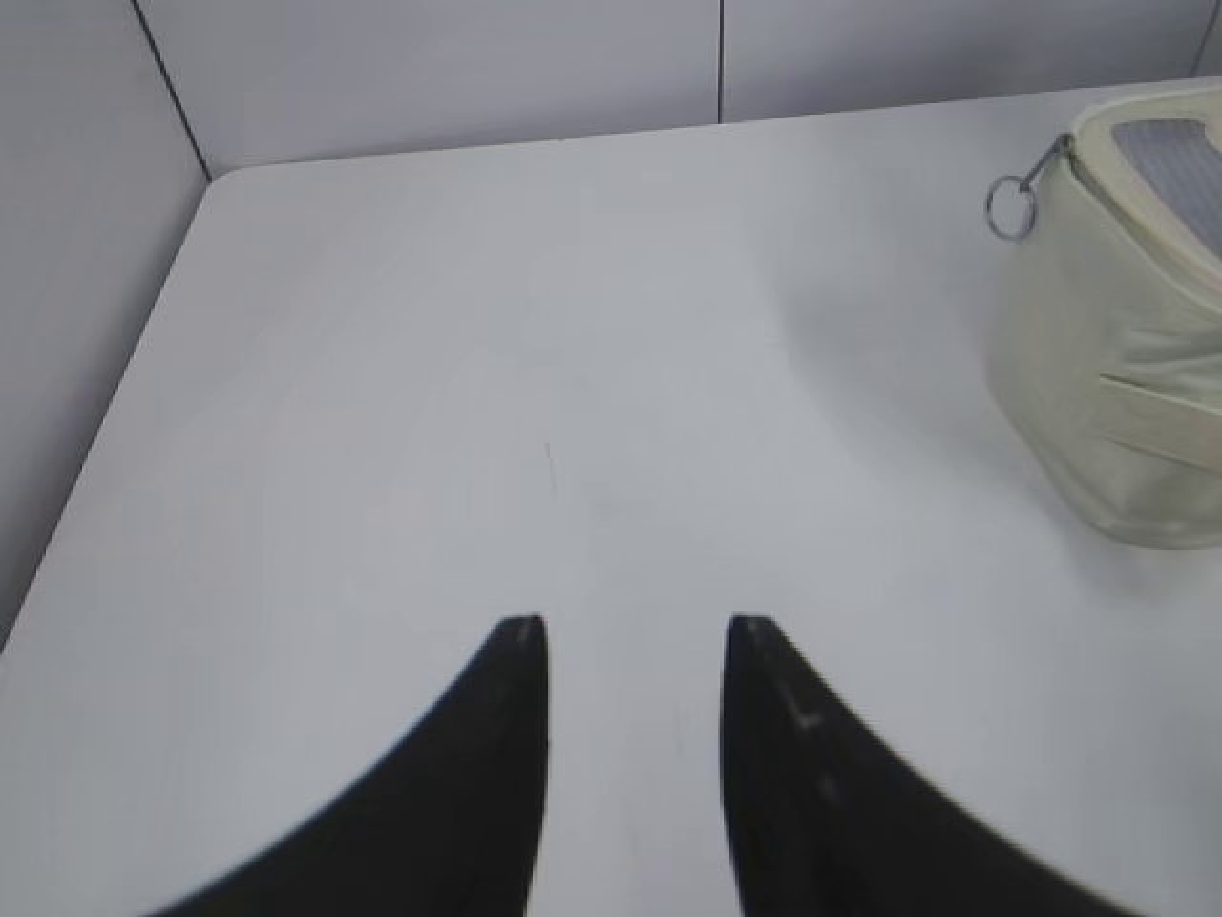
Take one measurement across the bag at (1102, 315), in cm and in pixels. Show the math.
True size ≈ 18.8 cm
Opposite edges: (1102, 104), (1102, 532)
Size in pixels = 532 - 104 = 428 px
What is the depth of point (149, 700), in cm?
39.9
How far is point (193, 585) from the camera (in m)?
0.439
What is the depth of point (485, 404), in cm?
51.2
